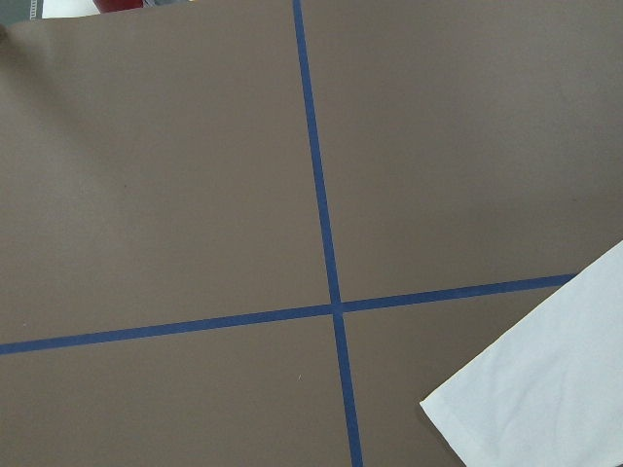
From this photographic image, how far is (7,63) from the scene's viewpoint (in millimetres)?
549

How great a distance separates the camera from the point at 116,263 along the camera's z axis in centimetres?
46.9

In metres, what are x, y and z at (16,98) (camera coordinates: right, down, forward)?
(-0.350, -0.163, 0.533)

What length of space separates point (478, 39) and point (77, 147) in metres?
0.476

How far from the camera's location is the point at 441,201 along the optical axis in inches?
18.54

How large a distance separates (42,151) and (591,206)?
596 millimetres

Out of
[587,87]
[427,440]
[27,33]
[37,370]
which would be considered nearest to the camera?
[427,440]

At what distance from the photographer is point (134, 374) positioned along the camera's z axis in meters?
0.436

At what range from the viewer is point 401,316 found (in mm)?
439

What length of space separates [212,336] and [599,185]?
1.387 feet

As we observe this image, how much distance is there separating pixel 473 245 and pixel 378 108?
0.602 ft

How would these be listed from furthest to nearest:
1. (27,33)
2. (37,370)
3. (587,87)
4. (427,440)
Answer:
(27,33) > (587,87) > (37,370) > (427,440)

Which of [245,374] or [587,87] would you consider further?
[587,87]

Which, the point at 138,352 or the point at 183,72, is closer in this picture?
the point at 138,352

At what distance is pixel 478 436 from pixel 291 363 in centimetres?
18.0

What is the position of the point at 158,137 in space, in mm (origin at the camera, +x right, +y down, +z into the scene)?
(-173, -111, 509)

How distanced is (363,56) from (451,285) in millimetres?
281

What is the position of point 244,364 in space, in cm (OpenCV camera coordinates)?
(-6.4, 12.3, 43.3)

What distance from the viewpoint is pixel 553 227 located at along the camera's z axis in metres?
0.457

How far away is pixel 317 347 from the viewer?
434 mm

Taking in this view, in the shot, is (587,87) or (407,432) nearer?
(407,432)

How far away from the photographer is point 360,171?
0.485 m

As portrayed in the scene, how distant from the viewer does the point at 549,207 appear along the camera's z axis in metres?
0.463
